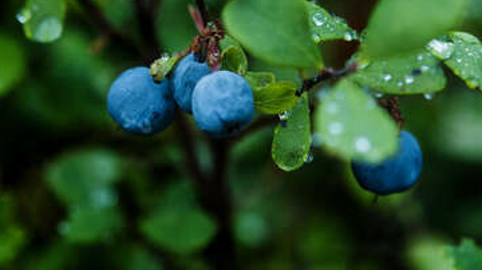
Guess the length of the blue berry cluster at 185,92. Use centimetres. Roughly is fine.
2 centimetres

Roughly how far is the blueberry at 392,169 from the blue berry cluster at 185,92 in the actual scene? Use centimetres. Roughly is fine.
3 centimetres

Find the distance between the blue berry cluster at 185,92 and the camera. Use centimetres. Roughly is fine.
12 centimetres

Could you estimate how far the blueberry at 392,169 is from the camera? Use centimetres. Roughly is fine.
12 centimetres

